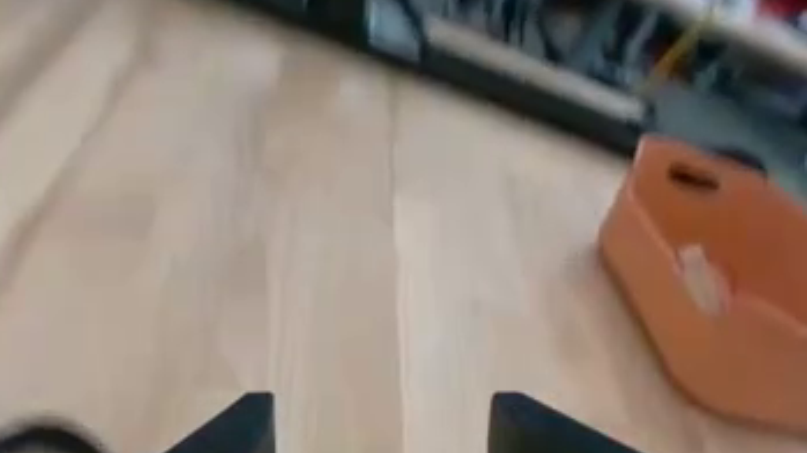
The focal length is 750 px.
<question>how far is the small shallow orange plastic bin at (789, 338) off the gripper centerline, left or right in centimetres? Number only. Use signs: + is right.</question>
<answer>+24.2</answer>
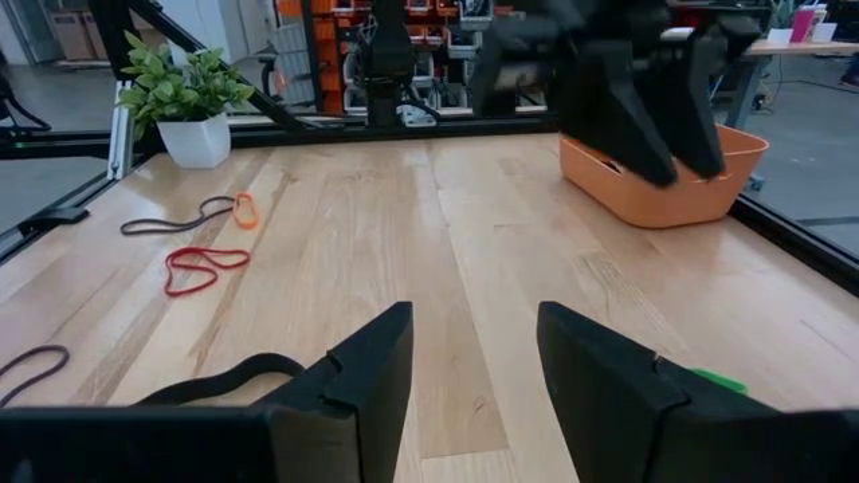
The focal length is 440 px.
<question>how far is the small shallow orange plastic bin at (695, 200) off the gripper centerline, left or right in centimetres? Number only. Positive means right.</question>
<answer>+23.9</answer>
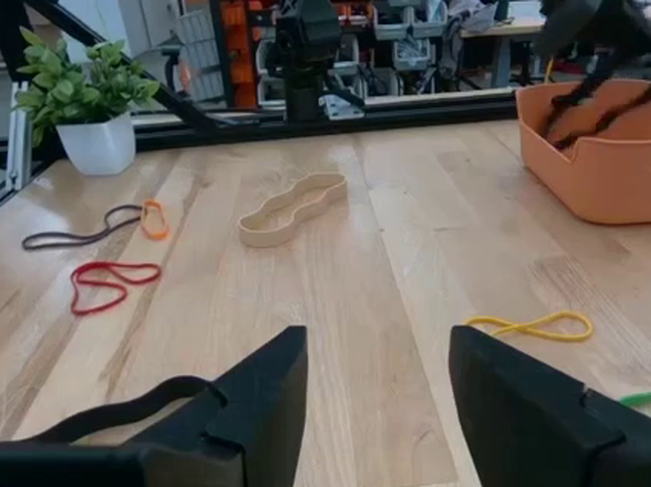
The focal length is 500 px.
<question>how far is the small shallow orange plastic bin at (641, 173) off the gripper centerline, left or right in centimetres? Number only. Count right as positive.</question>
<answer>+23.1</answer>
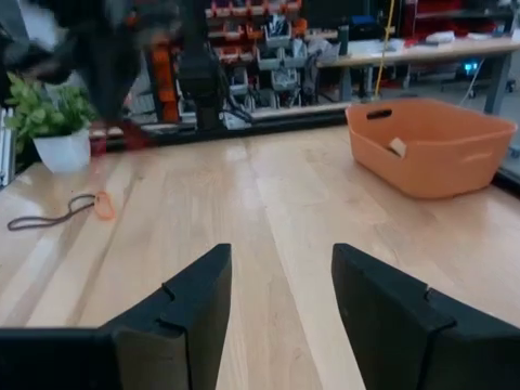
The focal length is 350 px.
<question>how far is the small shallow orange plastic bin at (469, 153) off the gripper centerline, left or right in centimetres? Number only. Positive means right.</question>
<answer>+24.3</answer>
